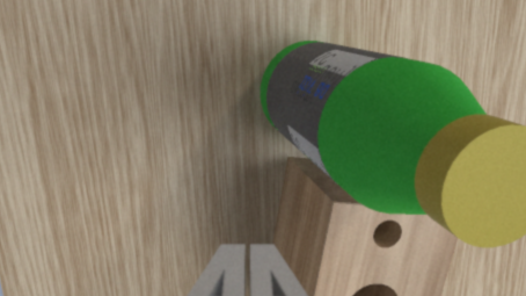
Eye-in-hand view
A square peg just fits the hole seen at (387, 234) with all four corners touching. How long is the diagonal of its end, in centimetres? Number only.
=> 1.3
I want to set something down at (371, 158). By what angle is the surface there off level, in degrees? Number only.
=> 70
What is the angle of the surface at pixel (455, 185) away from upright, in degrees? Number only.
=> 90
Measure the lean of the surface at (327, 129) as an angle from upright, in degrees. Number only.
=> 0
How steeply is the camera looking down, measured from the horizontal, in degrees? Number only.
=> 71
